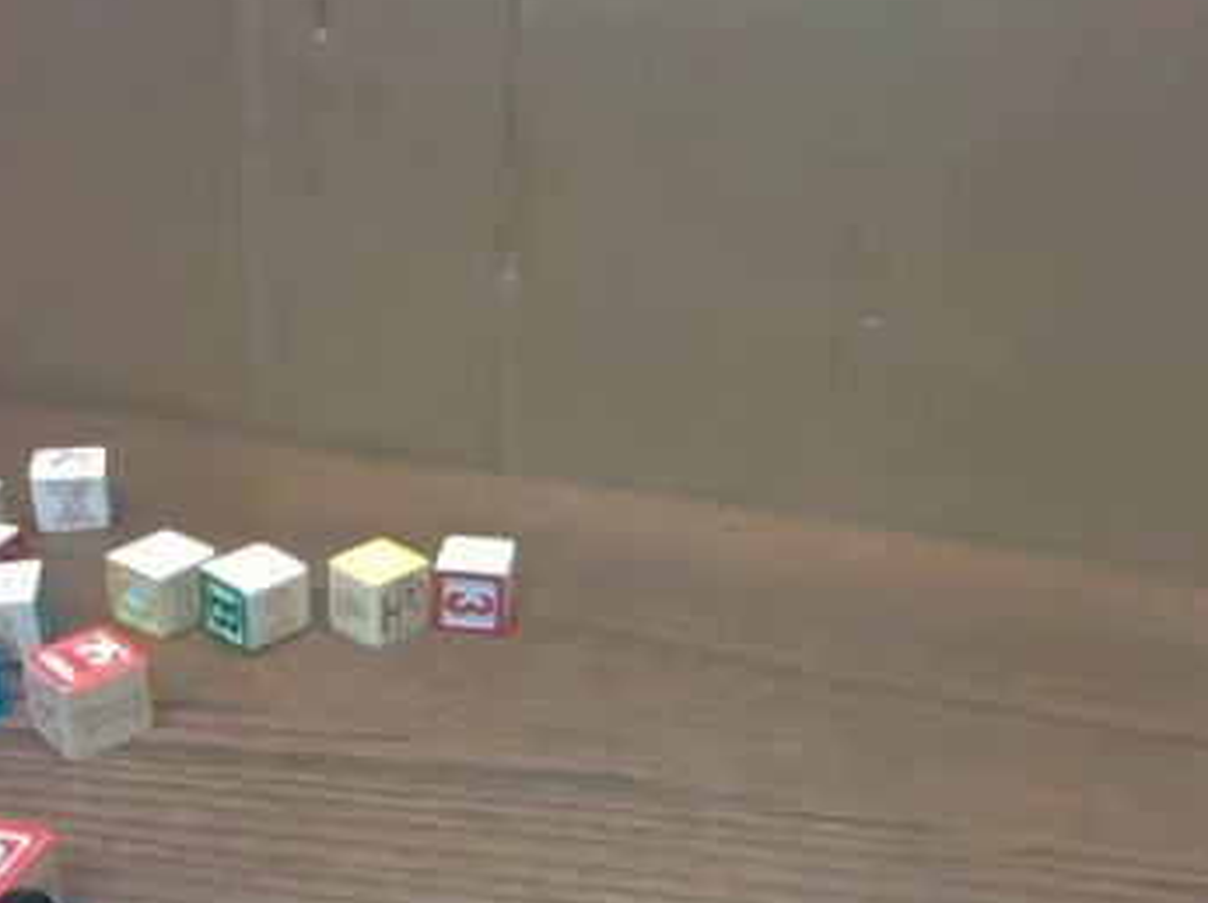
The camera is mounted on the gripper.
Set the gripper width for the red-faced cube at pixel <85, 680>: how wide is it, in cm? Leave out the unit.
4.1
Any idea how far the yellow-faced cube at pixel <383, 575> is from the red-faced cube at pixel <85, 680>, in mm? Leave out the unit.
118
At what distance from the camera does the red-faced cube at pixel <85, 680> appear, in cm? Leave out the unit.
37.5
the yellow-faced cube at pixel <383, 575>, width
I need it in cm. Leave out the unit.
3.9
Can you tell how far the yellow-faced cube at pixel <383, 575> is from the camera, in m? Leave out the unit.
0.458
